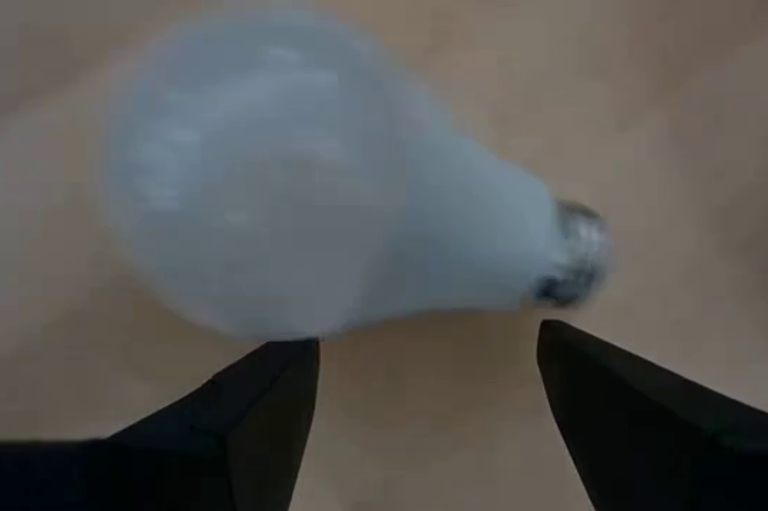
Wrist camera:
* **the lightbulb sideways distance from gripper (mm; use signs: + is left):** 34
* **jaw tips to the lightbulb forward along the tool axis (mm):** 11
